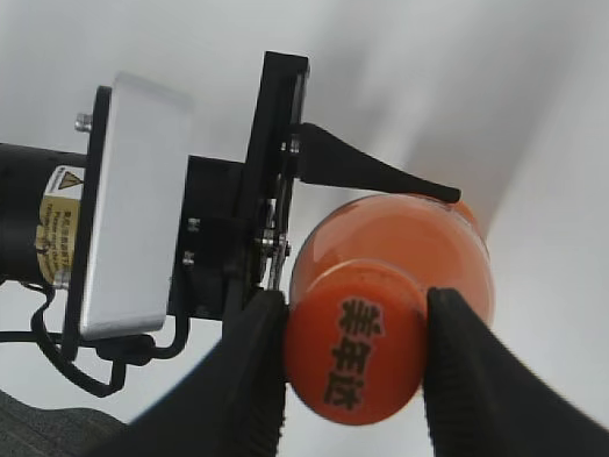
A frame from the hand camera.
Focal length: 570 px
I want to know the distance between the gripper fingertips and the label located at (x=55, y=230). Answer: 5.8 in from the fingertips.
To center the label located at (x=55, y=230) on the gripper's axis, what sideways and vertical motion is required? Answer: It's 4.4 in left and 0.8 in down.
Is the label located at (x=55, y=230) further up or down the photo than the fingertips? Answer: In the photo, the label located at (x=55, y=230) appears further up.
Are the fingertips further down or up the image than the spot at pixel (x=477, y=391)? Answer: The fingertips are further up in the image.
